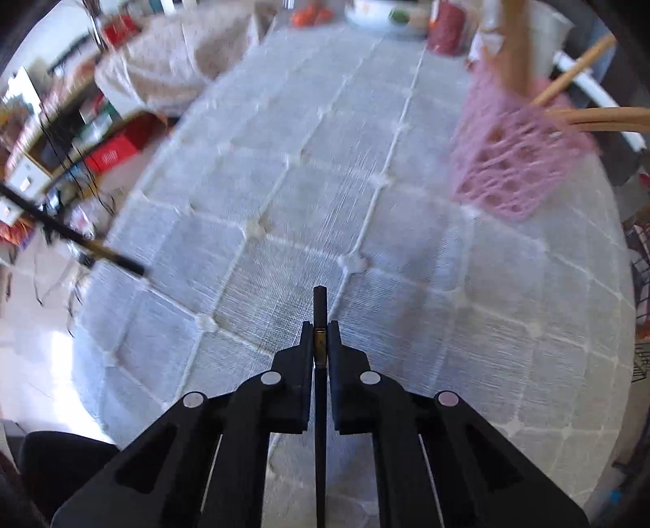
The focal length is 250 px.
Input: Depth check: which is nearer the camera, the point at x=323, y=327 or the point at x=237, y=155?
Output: the point at x=323, y=327
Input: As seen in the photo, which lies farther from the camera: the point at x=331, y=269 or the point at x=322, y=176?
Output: the point at x=322, y=176
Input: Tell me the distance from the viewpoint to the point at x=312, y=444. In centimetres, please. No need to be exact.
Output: approximately 12 centimetres
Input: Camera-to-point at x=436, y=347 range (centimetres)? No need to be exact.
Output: approximately 13 centimetres
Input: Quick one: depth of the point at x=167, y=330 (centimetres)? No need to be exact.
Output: approximately 15 centimetres
